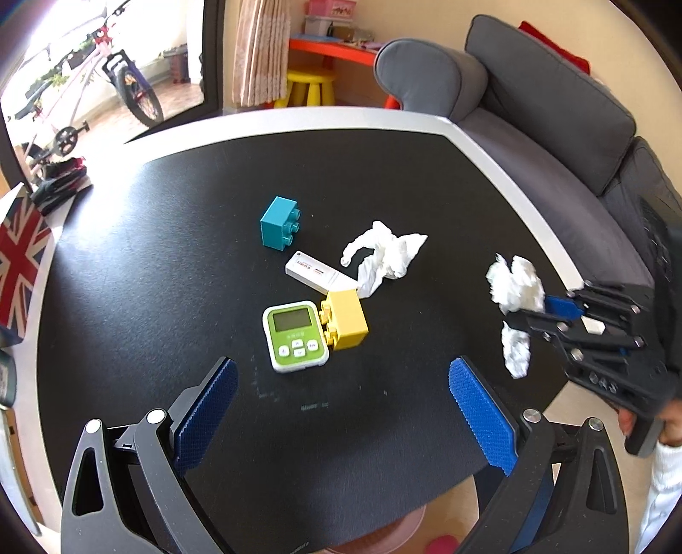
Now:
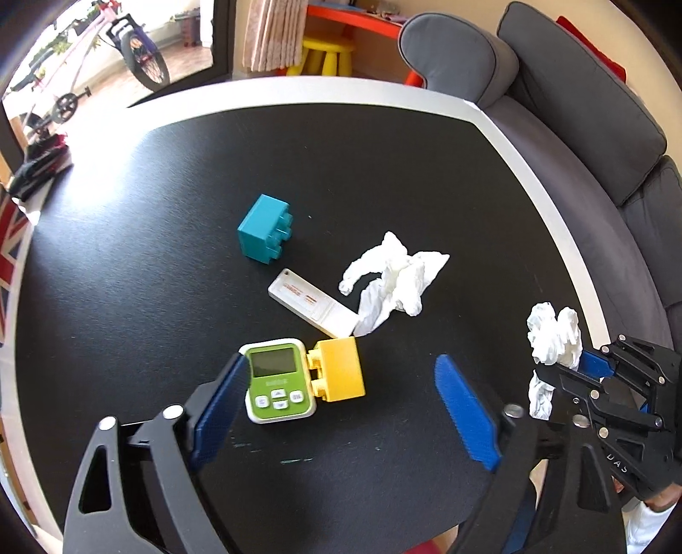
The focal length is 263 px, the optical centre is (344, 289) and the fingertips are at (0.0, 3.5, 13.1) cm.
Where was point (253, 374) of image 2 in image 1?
[275, 330]
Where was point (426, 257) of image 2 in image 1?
[408, 237]
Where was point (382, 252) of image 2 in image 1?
[372, 235]
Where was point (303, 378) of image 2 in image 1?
[317, 330]
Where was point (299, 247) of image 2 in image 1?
[306, 236]
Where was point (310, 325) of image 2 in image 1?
[320, 291]
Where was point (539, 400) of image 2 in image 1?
[514, 346]
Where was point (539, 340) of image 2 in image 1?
[497, 287]
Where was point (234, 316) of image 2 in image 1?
[258, 289]
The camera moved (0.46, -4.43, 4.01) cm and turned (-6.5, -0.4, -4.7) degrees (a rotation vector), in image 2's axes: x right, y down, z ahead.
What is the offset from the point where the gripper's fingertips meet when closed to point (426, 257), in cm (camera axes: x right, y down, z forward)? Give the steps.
In image 1: (408, 237)
Lens distortion: small
Without the rotation = (408, 237) rotated by (6.5, 0.4, 4.7) degrees = (417, 211)
Shift in y = 211 − 257 = -46 px
Pixels from centre = 211 − 289 = -78 px
Depth = (focal length × move down − pixels from centre × move ahead) ÷ shift = (263 × (-4.43) − (-78) × 4.01) ÷ (-46) = (-1165.09 − (-312.78)) ÷ (-46) = -852.31 ÷ (-46) = 18.5 cm
Right of the camera ≈ 6.1 cm
Down from the camera ≈ -2.3 cm
From the fingertips = (right, down, depth) − fingertips = (6.1, -2.3, 18.5) − (0.0, 3.5, 13.1) = (6.1, -5.8, 5.4) cm
Between the fingers? no
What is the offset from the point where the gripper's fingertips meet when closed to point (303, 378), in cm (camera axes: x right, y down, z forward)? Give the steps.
In image 1: (317, 330)
Lens distortion: small
Without the rotation = (317, 330) rotated by (6.5, 0.4, 4.7) degrees = (317, 298)
Shift in y = 298 − 378 = -80 px
Pixels from centre = 298 − 289 = 9 px
Depth = (focal length × move down − pixels from centre × move ahead) ÷ shift = (263 × (-4.43) − 9 × 4.01) ÷ (-80) = (-1165.09 − 36.09) ÷ (-80) = -1201.18 ÷ (-80) = 15.0 cm
Right of the camera ≈ -2.5 cm
Down from the camera ≈ 5.4 cm
From the fingertips = (right, down, depth) − fingertips = (-2.5, 5.4, 15.0) − (0.0, 3.5, 13.1) = (-2.5, 1.9, 1.9) cm
Between the fingers? no
